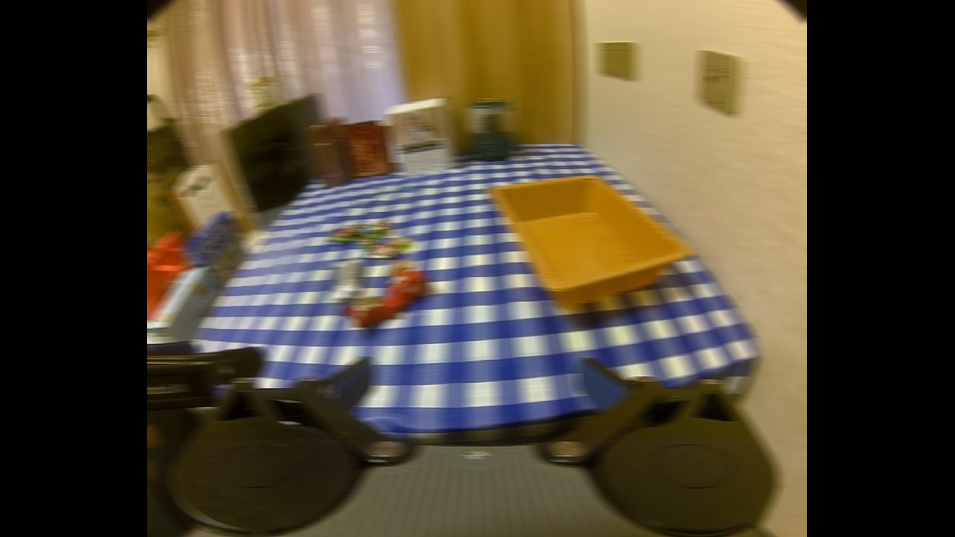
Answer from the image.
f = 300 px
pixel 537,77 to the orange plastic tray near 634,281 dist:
27 in
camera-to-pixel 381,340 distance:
14 in
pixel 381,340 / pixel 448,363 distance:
4 in
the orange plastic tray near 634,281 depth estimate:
14 in
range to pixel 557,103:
30 in
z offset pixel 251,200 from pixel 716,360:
26 in
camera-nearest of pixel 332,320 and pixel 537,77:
pixel 332,320
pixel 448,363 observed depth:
13 in
